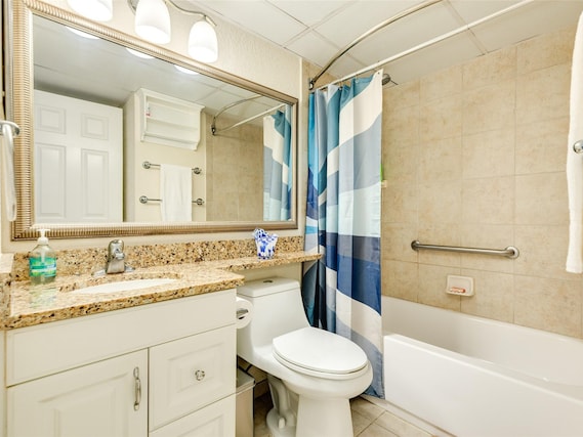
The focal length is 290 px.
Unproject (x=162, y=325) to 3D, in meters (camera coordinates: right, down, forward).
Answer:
(-0.41, 0.34, 0.92)

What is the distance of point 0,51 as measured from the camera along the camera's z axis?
683mm

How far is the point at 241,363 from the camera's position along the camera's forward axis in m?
1.69

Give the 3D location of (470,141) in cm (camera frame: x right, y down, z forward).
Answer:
(124, -53, 192)

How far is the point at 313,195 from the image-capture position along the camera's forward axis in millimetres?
1932

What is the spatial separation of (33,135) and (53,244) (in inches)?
16.1

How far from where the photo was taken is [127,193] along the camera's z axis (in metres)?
1.31

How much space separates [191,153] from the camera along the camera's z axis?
151 cm

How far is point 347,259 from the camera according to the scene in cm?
175

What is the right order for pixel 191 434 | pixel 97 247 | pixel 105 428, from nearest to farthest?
pixel 105 428 < pixel 191 434 < pixel 97 247

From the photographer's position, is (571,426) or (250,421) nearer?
(571,426)

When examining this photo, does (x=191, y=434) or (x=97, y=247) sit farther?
(x=97, y=247)

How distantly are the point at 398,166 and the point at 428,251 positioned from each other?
721mm

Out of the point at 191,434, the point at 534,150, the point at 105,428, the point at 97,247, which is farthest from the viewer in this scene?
the point at 534,150

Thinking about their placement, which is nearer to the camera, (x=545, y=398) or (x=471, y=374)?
(x=545, y=398)

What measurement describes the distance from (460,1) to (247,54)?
3.80 ft

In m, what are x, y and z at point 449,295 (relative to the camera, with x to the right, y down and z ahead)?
(1.14, 0.55, 2.01)

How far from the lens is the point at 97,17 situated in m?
1.17

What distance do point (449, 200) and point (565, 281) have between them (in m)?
0.80

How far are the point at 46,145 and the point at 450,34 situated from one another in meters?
1.85

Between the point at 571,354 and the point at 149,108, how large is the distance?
2.52 meters

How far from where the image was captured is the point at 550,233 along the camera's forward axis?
1.61 metres

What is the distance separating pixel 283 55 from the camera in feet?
6.17
